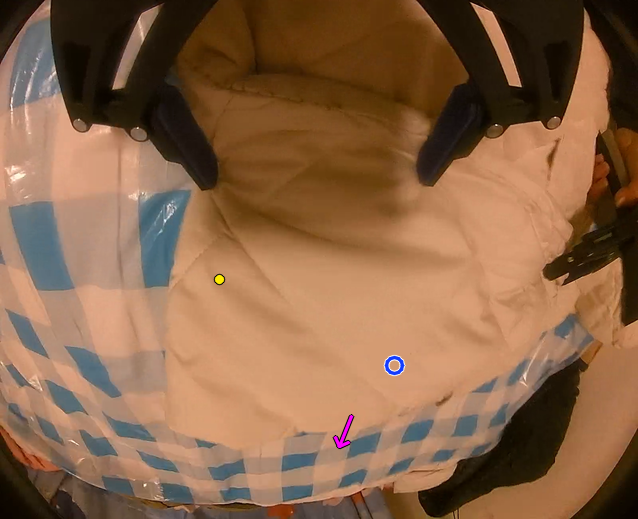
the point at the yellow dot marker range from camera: 10 centimetres
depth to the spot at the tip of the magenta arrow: 27 centimetres
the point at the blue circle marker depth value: 12 centimetres
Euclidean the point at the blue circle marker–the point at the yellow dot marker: 10 centimetres
